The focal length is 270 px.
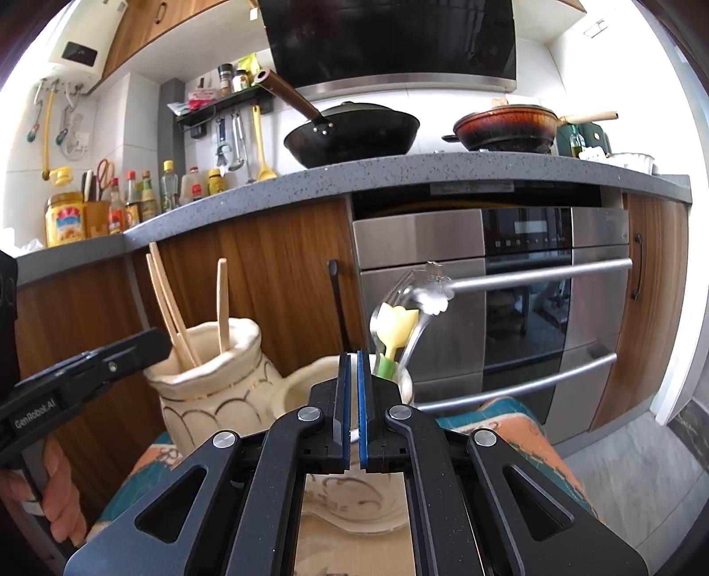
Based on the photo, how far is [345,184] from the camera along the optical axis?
0.35m

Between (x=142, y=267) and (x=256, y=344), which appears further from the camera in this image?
(x=142, y=267)

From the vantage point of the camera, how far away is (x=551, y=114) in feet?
1.46

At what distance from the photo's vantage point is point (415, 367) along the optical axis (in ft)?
1.48

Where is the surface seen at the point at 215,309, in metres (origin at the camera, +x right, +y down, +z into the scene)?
(-0.249, 0.030, 0.444)

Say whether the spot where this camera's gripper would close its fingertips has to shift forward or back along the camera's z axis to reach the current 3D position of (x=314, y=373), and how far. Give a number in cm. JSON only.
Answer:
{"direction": "forward", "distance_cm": 4.4}

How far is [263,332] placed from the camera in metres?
0.45

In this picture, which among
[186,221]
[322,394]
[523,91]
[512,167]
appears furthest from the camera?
[523,91]

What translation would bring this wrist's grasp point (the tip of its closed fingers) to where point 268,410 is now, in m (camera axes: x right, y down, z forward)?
(-0.049, 0.029, 0.008)

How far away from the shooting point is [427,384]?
1.497 ft

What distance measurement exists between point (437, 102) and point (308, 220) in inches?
31.73

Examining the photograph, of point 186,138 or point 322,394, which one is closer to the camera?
point 322,394

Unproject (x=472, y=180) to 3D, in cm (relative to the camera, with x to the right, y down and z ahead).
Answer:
(16.7, -15.9, 33.9)

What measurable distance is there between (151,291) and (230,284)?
0.677 ft

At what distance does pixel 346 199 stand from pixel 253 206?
13.7cm

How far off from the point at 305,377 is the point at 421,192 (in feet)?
1.35

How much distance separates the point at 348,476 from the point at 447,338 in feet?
1.16

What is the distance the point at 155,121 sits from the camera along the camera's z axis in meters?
0.75

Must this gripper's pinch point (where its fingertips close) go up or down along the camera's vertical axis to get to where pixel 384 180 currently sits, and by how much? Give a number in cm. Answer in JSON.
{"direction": "up", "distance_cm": 18.8}

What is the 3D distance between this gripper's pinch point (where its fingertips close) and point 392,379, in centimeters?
3.6

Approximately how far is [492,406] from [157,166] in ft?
4.23

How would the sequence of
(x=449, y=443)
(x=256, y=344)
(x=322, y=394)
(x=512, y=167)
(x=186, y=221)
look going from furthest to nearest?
(x=186, y=221) → (x=512, y=167) → (x=256, y=344) → (x=322, y=394) → (x=449, y=443)

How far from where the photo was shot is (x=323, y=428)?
76 millimetres

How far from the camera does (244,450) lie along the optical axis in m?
0.07

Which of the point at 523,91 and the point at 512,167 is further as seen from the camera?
the point at 523,91

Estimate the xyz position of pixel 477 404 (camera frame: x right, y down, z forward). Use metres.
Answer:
(0.216, 0.196, 0.418)

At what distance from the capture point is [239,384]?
13.1 cm
